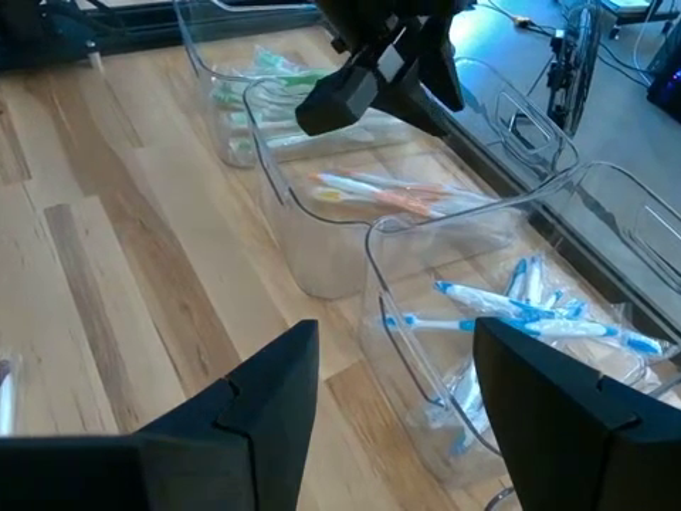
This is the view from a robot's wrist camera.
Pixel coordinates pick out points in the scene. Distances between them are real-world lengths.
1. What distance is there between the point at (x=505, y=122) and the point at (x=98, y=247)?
roughly 39.9 cm
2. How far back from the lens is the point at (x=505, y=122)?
roughly 46.4 cm
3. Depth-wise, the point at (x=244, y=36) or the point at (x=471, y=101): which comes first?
the point at (x=471, y=101)
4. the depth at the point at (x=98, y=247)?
roughly 38.2 cm
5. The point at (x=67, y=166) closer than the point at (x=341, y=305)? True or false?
false
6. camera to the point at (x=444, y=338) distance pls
roughly 36.3 cm
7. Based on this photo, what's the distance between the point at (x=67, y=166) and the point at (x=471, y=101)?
roughly 41.1 cm
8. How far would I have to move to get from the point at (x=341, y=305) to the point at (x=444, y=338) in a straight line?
roughly 8.7 cm
